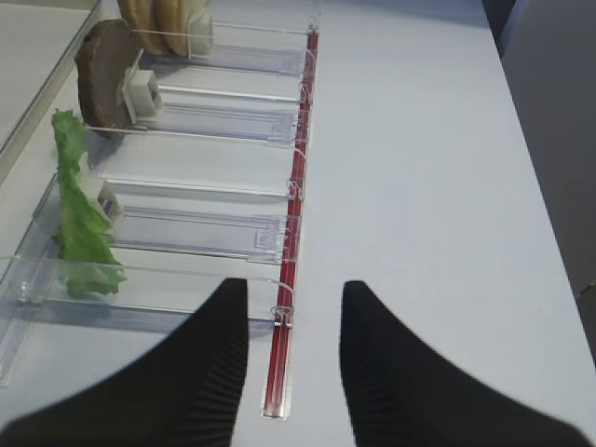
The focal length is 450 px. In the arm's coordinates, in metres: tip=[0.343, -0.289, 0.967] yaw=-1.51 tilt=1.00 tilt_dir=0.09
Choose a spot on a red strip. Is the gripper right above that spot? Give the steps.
Red strip: pixel (290, 279)
Where the gripper would land: (307, 426)
Offset right in the picture ≈ -0.011 m
Offset up in the picture ≈ 0.092 m
Picture right, in the arm's axes = (cos(yaw), sin(yaw)) = (cos(-1.51), sin(-1.51)) = (0.061, -0.998)
Picture up, in the arm's axes = (-sin(yaw), cos(yaw)) = (0.998, 0.061)
Move = offset right × picture right + offset up × picture up = -0.011 × (0.061, -0.998) + 0.092 × (0.998, 0.061) = (0.091, 0.017) m
Target = tip + move = (0.343, -0.289) + (0.091, 0.017) = (0.434, -0.272) m
Length of the move = √(0.091² + 0.017²) = 0.093 m
Lined up (within 0.02 m)? 0.093 ≥ 0.02, so no
